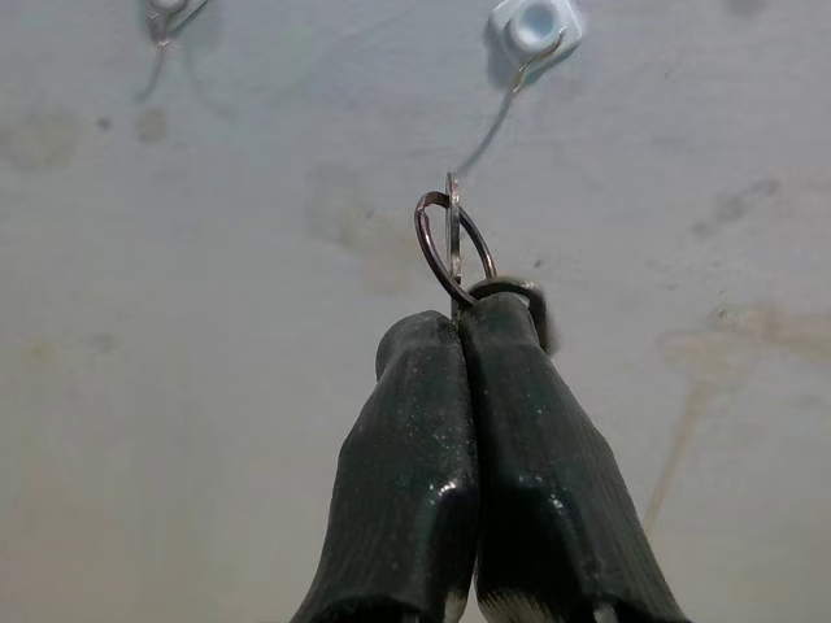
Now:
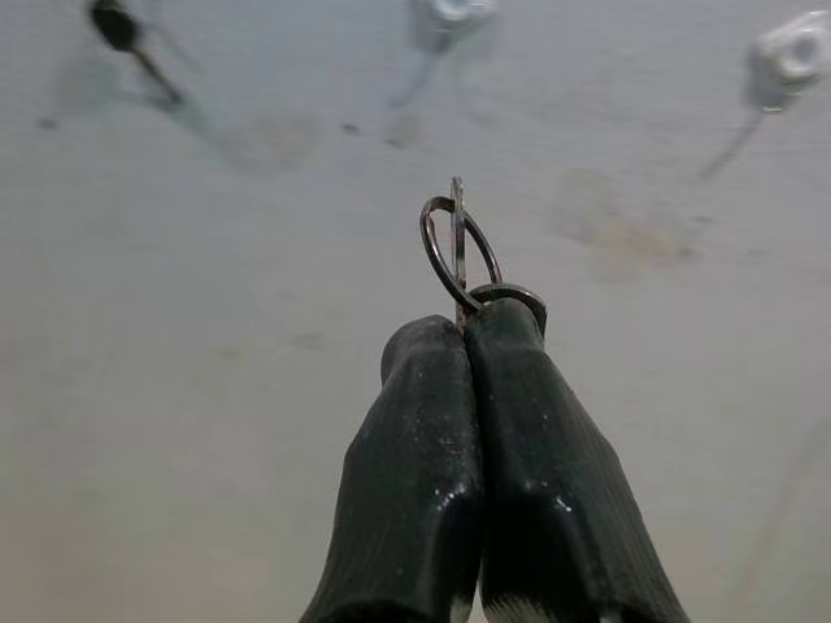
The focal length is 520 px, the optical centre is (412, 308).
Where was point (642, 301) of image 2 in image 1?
hidden
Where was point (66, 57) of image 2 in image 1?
out of view
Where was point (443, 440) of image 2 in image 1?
on the gripper
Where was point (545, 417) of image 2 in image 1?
on the gripper
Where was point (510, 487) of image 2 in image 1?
on the gripper
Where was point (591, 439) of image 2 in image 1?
on the gripper
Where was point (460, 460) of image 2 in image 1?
on the gripper
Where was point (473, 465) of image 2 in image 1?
on the gripper
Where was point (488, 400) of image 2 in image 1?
on the gripper
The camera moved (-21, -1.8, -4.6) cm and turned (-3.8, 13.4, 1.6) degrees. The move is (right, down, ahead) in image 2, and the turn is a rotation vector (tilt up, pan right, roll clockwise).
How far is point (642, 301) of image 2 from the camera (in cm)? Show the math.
Same point in image 1: hidden, so can't triangulate
Depth ~ 42.9 cm
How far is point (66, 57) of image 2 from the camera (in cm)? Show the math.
Same point in image 1: out of view, so can't triangulate
Depth ~ 37.8 cm
